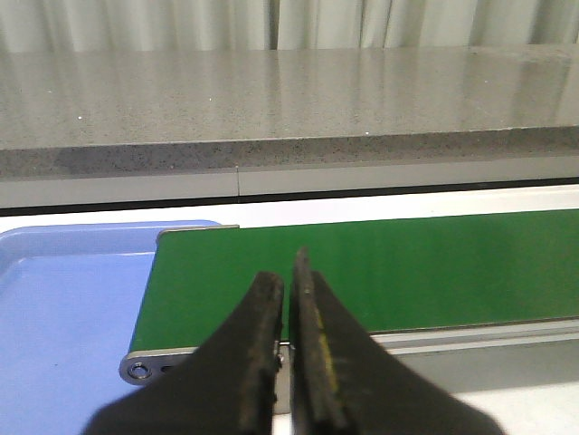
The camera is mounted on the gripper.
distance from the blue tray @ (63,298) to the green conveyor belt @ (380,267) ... 31 centimeters
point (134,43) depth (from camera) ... 111 centimeters
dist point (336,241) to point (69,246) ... 31 centimeters
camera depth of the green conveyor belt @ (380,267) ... 38 centimeters
